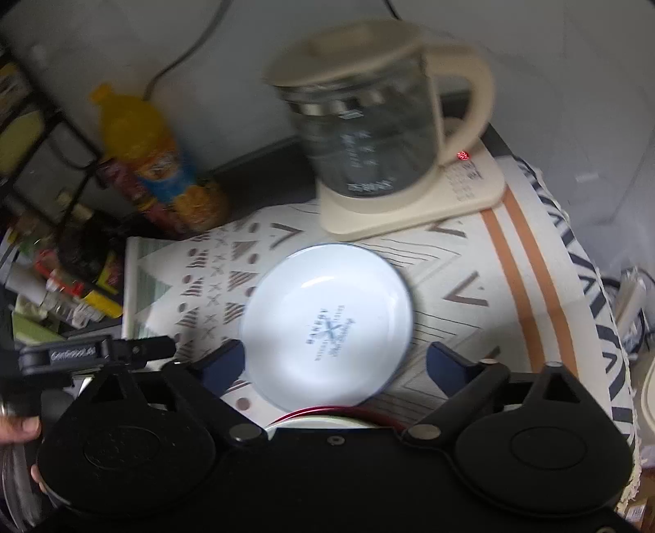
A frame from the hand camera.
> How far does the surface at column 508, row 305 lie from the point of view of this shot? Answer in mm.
254mm
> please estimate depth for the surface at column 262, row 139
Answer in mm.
421mm
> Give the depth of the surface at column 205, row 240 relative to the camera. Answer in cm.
43.0cm
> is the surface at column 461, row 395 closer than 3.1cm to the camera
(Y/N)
N
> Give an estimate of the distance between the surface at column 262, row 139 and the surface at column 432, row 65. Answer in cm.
28.6cm
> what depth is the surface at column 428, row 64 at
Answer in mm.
212mm
